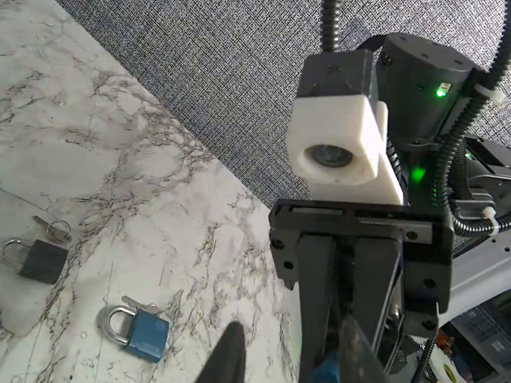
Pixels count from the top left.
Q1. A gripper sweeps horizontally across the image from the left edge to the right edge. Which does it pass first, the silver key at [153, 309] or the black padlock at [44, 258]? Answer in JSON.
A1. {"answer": "the black padlock"}

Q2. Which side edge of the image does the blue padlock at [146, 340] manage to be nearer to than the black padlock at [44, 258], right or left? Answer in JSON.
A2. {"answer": "right"}

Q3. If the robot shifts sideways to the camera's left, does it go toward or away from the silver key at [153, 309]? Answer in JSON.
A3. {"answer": "toward"}

